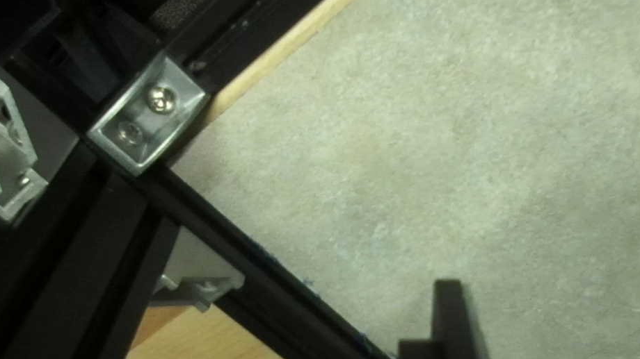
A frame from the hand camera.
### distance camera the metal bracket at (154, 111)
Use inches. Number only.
9.0

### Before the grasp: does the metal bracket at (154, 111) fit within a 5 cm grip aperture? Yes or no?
yes

